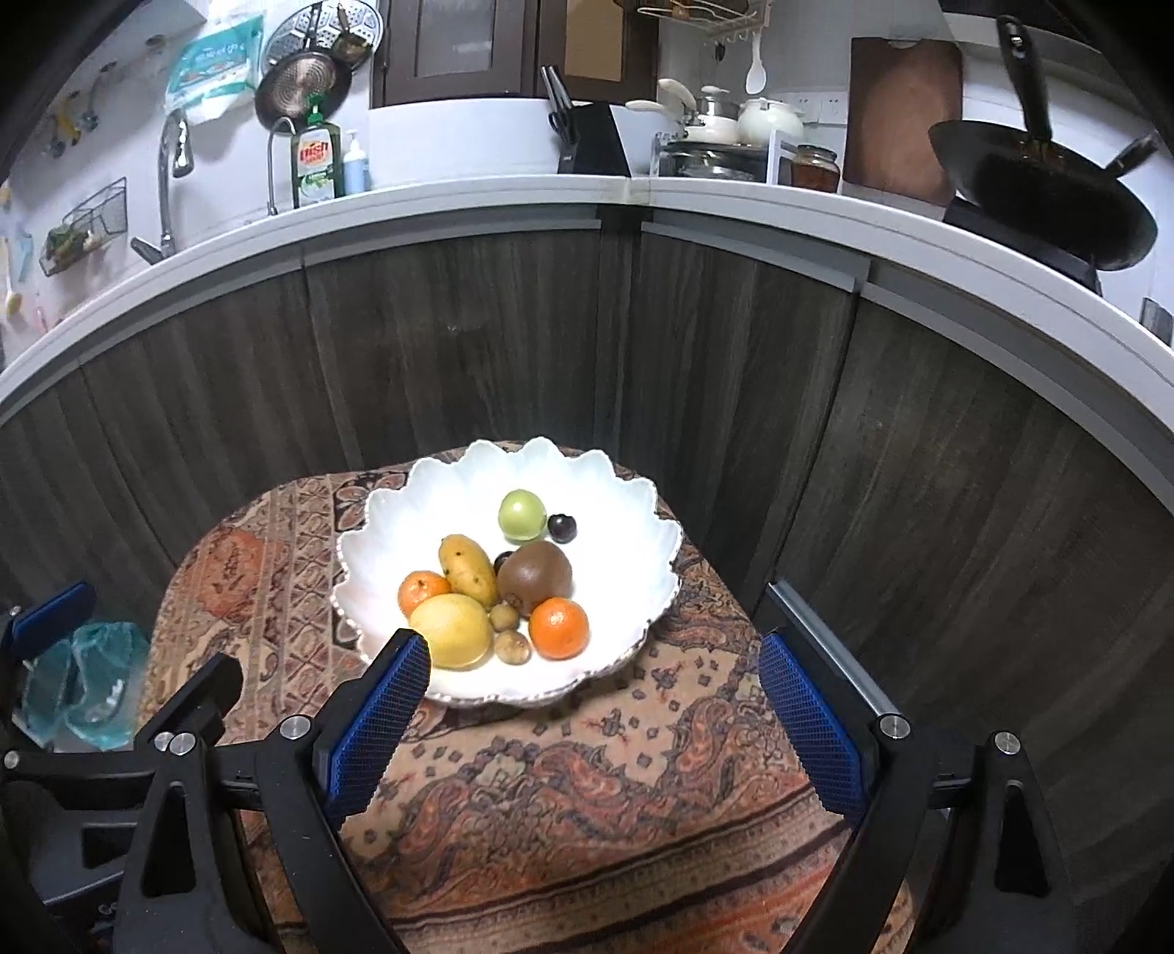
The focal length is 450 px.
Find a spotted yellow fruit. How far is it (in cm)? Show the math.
Position in the image: (467, 567)
Edge pixels: (447, 582), (492, 564)
Apparent size = √((492 − 447)² + (582 − 564)²) = 48 px
Physical size ≈ 4.0 cm
Depth = focal length × physical size ÷ apparent size = 450 × 4.0 ÷ 48 = 37.5 cm
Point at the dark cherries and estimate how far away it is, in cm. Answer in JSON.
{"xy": [561, 527], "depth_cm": 43.0}
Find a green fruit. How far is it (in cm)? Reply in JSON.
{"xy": [521, 516], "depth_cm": 41.3}
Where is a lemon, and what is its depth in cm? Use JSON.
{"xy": [450, 631], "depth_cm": 29.8}
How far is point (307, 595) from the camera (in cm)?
37.2
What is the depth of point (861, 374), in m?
0.313
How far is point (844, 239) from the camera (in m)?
0.261
